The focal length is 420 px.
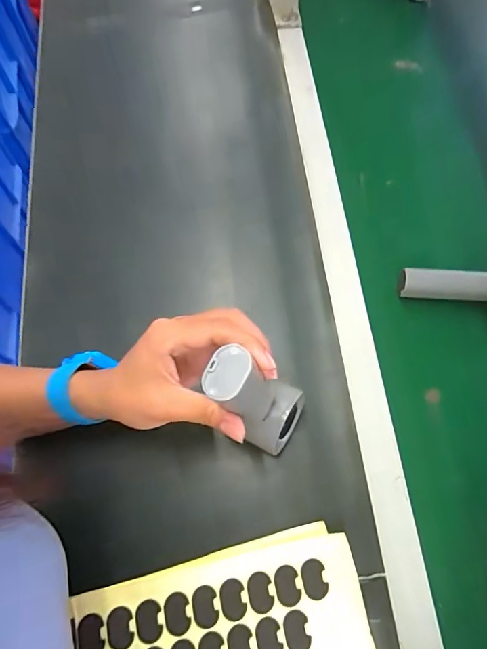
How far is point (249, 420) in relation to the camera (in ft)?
1.052

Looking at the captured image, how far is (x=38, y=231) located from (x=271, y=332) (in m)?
0.291

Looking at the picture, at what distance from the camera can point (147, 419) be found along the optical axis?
27.9cm

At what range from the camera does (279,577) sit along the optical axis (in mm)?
328

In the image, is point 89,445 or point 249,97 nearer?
point 89,445

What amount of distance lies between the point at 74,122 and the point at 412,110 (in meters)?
0.438

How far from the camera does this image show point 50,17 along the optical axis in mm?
605

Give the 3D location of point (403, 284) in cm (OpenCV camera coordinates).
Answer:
(16.0, -3.9, 40.5)

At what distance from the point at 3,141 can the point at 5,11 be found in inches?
11.96

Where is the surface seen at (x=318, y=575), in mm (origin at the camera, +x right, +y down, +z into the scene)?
(61, 202, 324)

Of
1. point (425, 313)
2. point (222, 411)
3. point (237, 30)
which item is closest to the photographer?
point (222, 411)

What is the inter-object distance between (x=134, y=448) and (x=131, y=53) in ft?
1.646

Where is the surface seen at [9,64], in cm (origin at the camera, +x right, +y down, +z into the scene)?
(-42.4, -47.6, 84.6)

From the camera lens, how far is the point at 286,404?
32.0 cm

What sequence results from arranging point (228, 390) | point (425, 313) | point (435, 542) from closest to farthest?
1. point (228, 390)
2. point (435, 542)
3. point (425, 313)

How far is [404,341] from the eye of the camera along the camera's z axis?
0.459m

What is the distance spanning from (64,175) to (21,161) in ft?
1.229

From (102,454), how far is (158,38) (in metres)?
0.530

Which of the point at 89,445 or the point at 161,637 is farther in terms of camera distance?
the point at 89,445

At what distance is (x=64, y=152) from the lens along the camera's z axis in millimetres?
526

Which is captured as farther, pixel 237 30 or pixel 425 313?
pixel 237 30

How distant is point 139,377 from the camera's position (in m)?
0.278

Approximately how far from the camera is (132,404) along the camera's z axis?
0.897 feet
